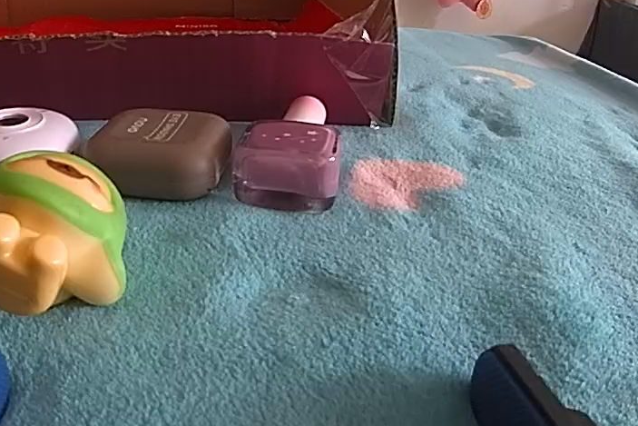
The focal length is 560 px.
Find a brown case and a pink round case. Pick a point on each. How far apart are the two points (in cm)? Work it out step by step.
Brown case: at (162, 153), depth ~ 18.1 cm
Pink round case: at (10, 138), depth ~ 17.4 cm
Offset across the image ~ 5.1 cm
Depth offset = 18.1 - 17.4 = 0.7 cm
Straight-line distance = sqrt(offset across the image**2 + depth offset**2) = sqrt(5.1**2 + 0.7**2) = 5.1 cm
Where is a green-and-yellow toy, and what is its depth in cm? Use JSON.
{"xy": [44, 229], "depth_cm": 11.6}
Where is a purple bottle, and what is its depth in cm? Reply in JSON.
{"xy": [285, 164], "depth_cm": 17.8}
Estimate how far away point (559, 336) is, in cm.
11.7
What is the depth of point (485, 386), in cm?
9.7
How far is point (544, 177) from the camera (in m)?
0.20
